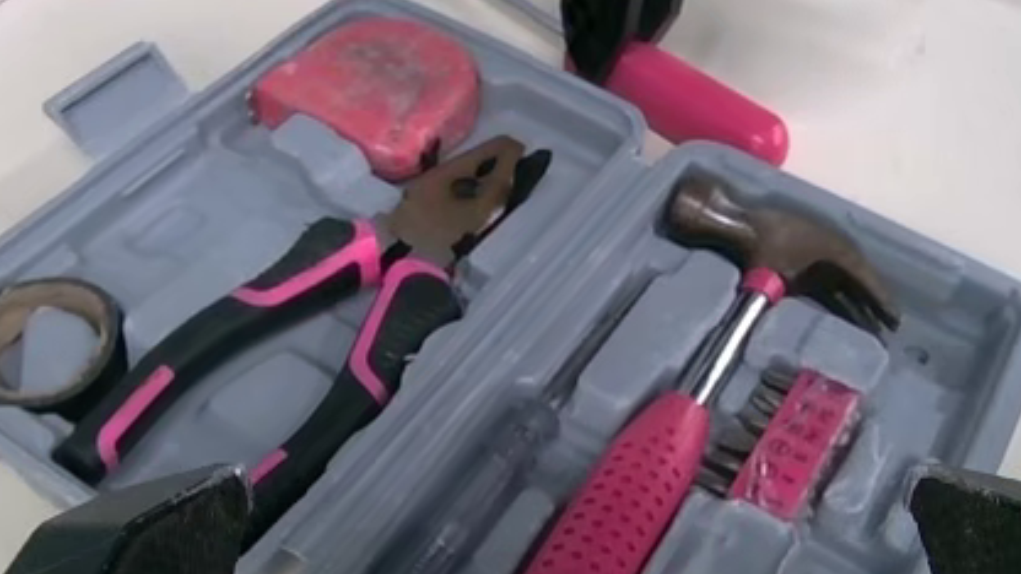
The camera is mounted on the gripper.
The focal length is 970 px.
Input: how wide the tape measure is? (in centimeters) Tell me briefly.
Output: I'd put it at 6.1 cm.
Input: Which of these two is further from the camera: the hammer, the tape measure? Tell me briefly.
Output: It's the tape measure.
